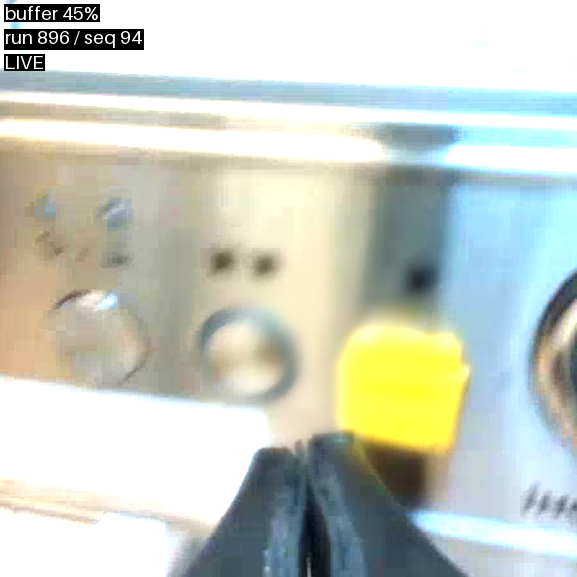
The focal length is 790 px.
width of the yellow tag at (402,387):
22 mm
